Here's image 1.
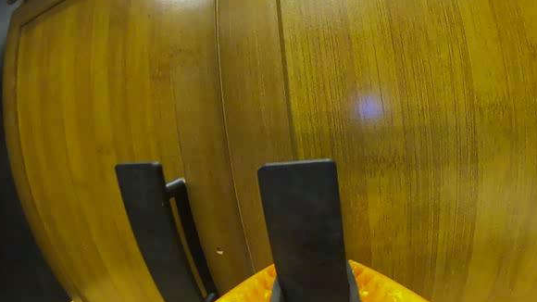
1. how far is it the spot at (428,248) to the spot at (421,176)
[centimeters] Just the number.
5
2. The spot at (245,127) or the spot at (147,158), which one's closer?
spot at (245,127)
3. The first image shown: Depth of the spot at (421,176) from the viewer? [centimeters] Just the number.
14
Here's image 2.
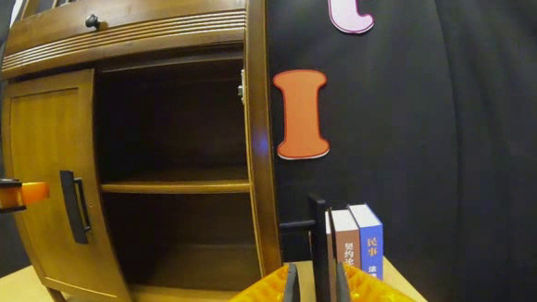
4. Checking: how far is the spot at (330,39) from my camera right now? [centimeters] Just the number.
96
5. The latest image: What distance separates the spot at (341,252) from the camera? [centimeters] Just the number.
48
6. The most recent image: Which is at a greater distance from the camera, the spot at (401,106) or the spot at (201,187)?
spot at (401,106)
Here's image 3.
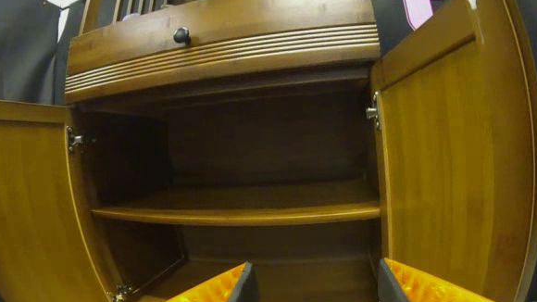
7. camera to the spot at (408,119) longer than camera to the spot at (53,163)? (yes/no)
No
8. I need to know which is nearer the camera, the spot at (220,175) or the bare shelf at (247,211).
bare shelf at (247,211)
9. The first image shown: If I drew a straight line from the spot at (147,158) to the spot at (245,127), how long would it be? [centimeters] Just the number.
8
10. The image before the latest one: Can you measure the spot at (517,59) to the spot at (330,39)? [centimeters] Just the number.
65
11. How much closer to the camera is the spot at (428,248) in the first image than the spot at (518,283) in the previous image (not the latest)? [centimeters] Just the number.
42
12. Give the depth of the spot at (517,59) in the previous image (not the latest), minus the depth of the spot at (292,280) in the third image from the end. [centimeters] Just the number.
49
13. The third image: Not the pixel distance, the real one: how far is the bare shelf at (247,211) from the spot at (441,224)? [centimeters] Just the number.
35
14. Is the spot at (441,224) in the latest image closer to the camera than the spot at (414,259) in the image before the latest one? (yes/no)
Yes
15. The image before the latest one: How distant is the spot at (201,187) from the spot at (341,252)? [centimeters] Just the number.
27
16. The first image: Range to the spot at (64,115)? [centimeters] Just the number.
21
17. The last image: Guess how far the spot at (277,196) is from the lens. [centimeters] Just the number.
62
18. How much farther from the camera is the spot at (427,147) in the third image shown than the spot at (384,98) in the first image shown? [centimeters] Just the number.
11
